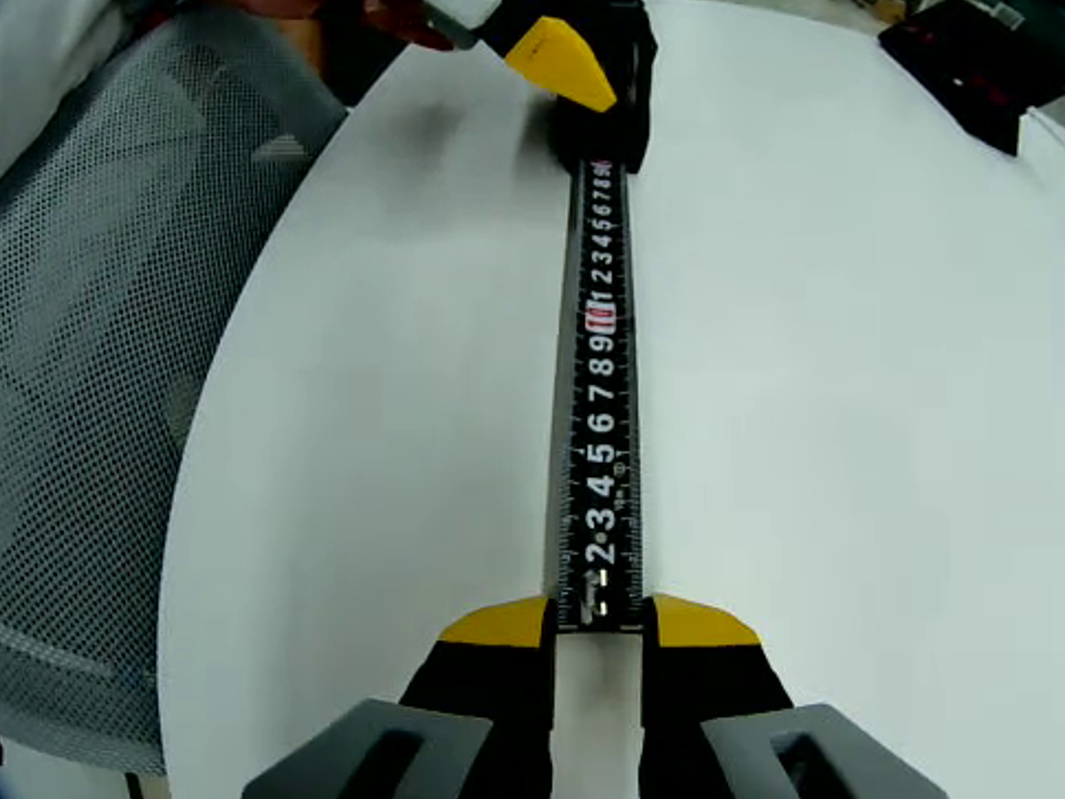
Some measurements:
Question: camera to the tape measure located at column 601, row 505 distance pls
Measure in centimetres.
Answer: The camera is 12.8 centimetres from the tape measure located at column 601, row 505.

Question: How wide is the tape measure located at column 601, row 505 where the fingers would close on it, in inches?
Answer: About 0.9 inches, judging by the image.

